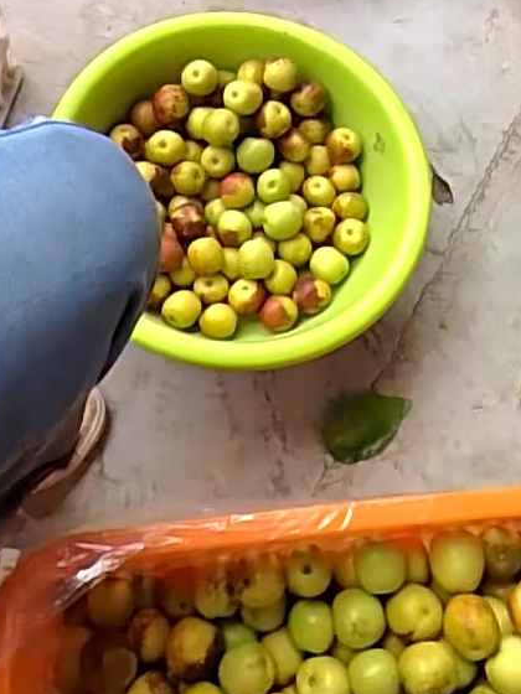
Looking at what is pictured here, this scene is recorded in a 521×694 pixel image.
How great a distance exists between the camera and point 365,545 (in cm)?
50.9

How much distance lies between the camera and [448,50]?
2.937ft

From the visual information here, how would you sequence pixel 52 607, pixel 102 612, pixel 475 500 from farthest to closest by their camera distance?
pixel 102 612, pixel 475 500, pixel 52 607

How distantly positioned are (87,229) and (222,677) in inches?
12.73

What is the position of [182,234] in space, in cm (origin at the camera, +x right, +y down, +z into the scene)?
(-7.3, -10.6, 69.5)

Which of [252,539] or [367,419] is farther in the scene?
[367,419]

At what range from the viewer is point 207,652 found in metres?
0.516

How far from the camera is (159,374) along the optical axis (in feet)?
2.446

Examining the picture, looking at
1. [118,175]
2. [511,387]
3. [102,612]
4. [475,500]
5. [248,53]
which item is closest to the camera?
[118,175]

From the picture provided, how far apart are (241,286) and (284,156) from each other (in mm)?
139

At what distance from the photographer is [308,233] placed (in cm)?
73.6

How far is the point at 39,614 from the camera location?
433 mm

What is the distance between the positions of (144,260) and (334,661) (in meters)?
0.318

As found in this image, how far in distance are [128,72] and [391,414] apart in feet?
1.396

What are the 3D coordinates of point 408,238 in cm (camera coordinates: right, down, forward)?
(13.2, -9.8, 66.7)

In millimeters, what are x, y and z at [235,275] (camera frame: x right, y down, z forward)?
(-24, -69, 713)

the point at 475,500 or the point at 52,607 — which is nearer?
the point at 52,607

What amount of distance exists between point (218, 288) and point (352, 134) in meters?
0.202

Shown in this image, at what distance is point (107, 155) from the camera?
0.334 meters

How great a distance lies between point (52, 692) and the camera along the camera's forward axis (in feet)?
1.764

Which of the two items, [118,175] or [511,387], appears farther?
[511,387]

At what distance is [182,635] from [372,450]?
0.299 meters

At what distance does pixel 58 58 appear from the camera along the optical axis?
79.2 cm
